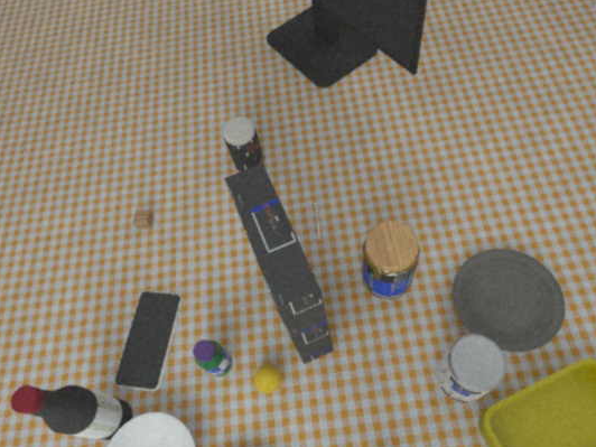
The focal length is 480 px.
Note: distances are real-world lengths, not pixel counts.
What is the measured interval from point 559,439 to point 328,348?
0.34 metres

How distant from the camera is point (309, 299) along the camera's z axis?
52.2 centimetres

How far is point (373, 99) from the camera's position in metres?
0.99

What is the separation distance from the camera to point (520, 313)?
2.476 ft

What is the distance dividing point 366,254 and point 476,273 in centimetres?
21.3

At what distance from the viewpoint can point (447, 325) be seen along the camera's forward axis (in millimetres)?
763

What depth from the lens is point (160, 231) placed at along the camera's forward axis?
90.2cm

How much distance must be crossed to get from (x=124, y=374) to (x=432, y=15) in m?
0.97

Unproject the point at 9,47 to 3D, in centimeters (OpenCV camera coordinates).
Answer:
(-71.4, -43.5, 119.6)

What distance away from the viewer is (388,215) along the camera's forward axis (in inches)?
34.01

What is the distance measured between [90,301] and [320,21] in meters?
0.72

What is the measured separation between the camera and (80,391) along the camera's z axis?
0.63 m

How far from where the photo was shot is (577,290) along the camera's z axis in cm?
76.4

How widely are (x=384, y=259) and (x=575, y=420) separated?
35.2 centimetres

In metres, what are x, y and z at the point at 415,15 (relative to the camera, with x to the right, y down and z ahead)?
(0.185, -0.328, 0.756)

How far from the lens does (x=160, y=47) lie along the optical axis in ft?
3.72

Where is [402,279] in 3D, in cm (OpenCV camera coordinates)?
(15.5, 8.3, 71.2)
